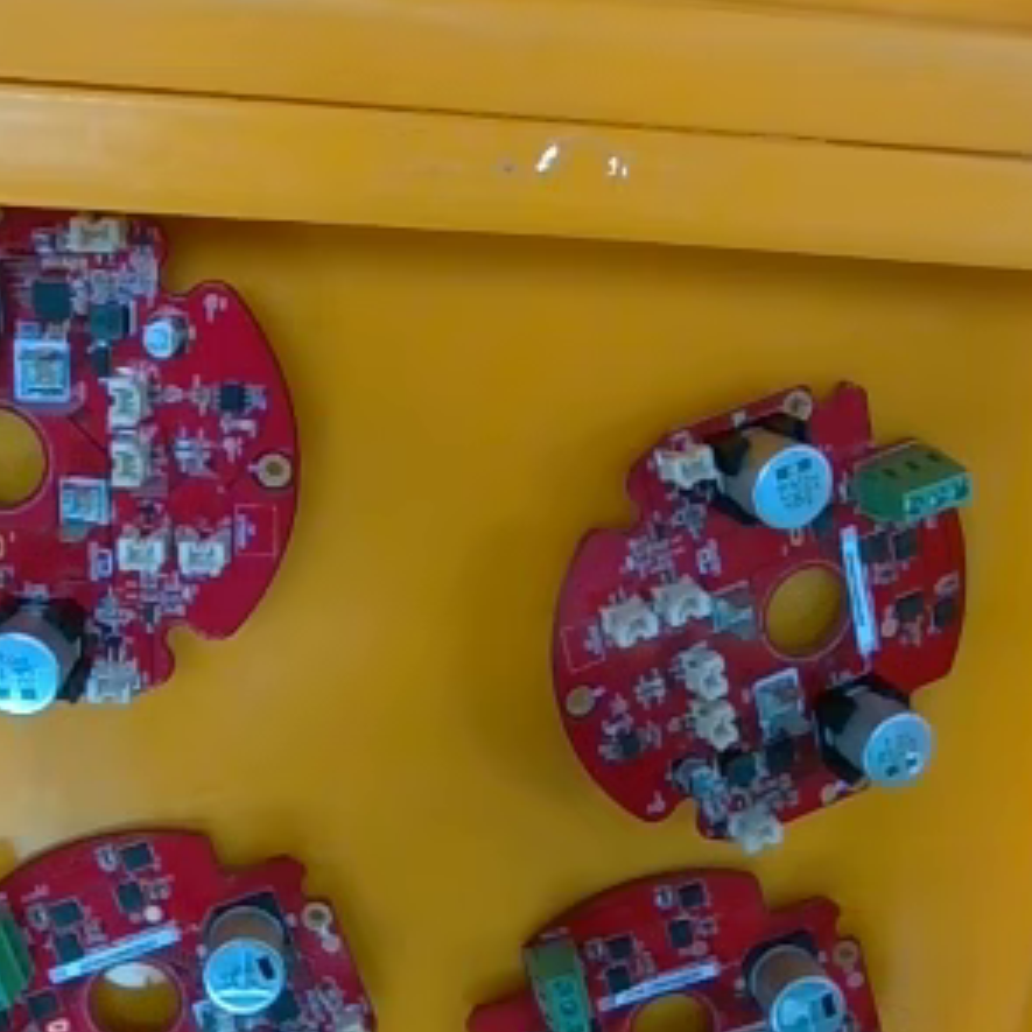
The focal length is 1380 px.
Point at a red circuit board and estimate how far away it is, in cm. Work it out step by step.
Location: (634, 722)
Opposite edges: (616, 801), (849, 491)
Size in the image = √((849 - 616)² + (801 - 491)²) = 388 px
Real size ≈ 7.6 cm
Depth = focal length × real size / size in the image = 1380 × 7.6 / 388 = 27.0 cm
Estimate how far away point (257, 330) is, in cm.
23.6
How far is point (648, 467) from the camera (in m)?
0.252
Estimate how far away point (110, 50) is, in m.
0.171
